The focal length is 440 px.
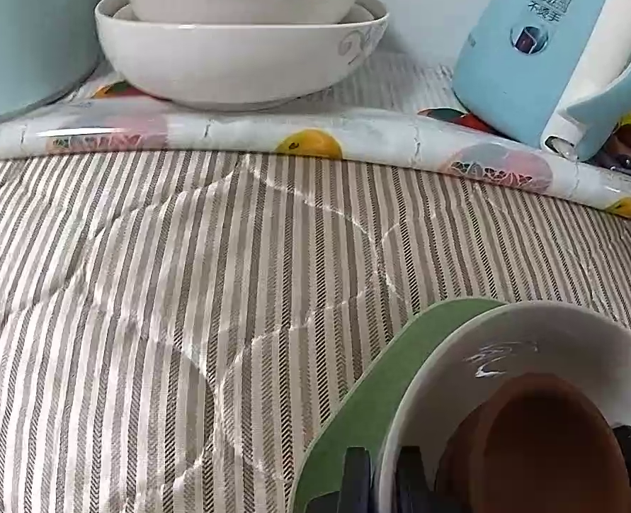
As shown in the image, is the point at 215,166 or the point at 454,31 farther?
the point at 454,31

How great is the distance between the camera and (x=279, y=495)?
14.6cm

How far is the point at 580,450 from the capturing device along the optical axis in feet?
0.357

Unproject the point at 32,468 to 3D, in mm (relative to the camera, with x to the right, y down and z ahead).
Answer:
(-121, 77, 136)

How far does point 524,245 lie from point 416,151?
8.9 cm

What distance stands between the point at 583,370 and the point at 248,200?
0.183 metres

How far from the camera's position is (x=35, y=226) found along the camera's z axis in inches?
8.20

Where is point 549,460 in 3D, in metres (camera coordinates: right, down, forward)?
(0.071, 0.060, 0.108)

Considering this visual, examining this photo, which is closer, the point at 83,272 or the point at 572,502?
the point at 572,502

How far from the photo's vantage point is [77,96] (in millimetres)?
284

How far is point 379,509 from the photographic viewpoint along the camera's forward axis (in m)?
0.083

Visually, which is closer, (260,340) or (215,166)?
(260,340)

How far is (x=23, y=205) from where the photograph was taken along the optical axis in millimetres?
216

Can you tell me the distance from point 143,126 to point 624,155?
1.267ft

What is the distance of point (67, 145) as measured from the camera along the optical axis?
232mm

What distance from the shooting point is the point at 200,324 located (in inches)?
7.38

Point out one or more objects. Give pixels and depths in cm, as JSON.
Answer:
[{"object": "smaller brown bowl", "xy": [551, 474], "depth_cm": 10.5}, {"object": "larger plain white bowl", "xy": [239, 58], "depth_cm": 20.9}, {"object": "striped quilt", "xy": [68, 317], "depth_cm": 17.9}, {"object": "fruit-patterned mat", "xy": [259, 128], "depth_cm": 24.6}, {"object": "light blue electric kettle", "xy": [571, 34], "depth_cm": 23.7}]

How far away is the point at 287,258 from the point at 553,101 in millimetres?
222
